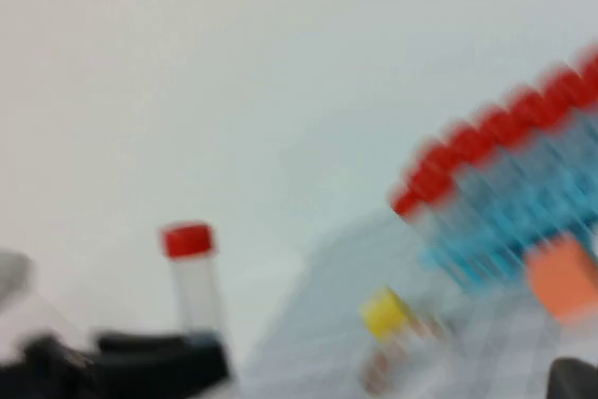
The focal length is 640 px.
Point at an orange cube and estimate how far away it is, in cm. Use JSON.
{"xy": [564, 277], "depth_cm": 42.0}
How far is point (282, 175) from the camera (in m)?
0.891
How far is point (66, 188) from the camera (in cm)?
113.2
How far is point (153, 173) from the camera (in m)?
1.011
